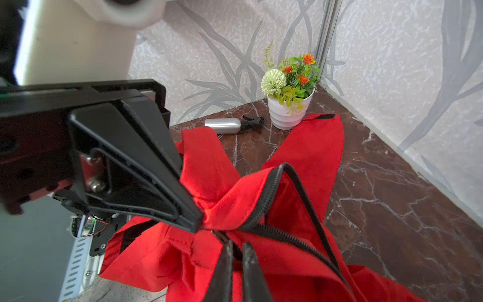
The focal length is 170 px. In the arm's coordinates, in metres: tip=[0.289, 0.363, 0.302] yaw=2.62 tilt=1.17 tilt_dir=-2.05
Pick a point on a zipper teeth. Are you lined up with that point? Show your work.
Zipper teeth: pixel (250, 223)
Going straight down, the gripper lands at: (250, 289)
Gap right in the picture ~ 0.010 m
Gap up in the picture ~ 0.008 m
Picture right, in the arm's axes = (cos(yaw), sin(yaw)) = (cos(2.62), sin(2.62)) = (-0.867, 0.498)
Picture up, in the arm's axes = (-sin(yaw), cos(yaw)) = (-0.498, -0.867)
Move = gap right * picture right + gap up * picture up = 0.010 * (-0.867, 0.498) + 0.008 * (-0.498, -0.867) = (-0.013, -0.002) m
Target = tip + move = (0.289, 0.363) + (-0.013, -0.002) = (0.276, 0.361) m
Length of the move = sqrt((-0.013)**2 + (-0.002)**2) = 0.013 m
Lined up (within 0.02 m)? 0.013 < 0.02, so yes
